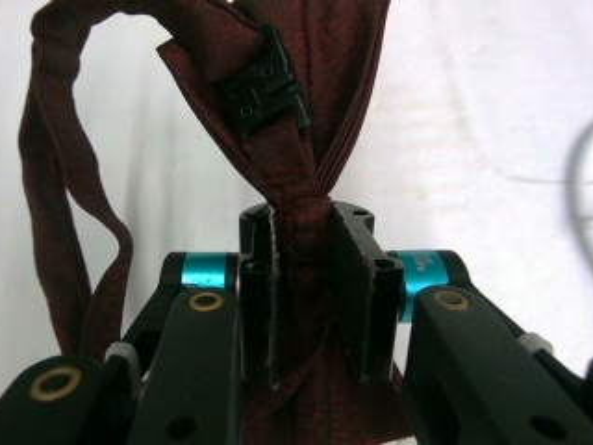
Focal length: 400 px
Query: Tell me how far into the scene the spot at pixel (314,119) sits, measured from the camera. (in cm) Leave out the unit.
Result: 10.7
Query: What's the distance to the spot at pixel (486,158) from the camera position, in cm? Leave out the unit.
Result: 20.6
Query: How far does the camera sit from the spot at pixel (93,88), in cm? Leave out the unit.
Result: 17.8
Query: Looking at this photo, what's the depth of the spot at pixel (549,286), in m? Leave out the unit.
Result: 0.189
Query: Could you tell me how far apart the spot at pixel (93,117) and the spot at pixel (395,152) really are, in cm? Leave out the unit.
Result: 14.1
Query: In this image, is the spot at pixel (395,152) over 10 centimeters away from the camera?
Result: Yes.
